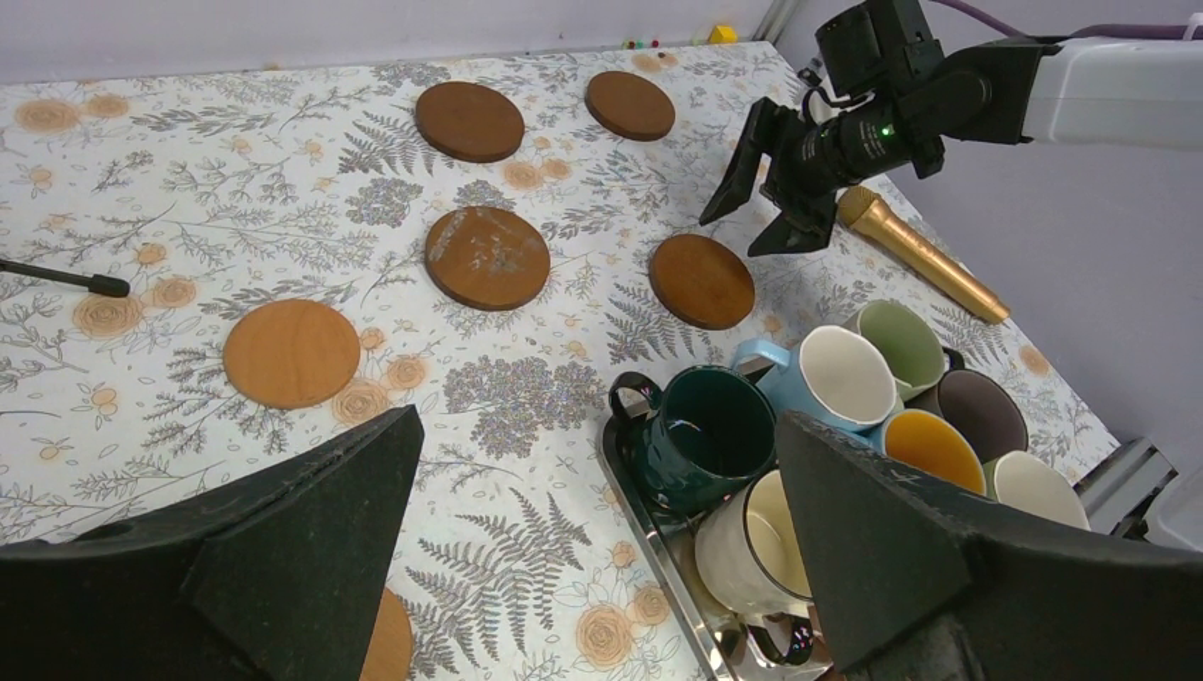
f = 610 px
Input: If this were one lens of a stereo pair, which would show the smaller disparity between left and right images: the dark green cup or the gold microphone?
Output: the gold microphone
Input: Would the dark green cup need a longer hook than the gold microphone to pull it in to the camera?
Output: no
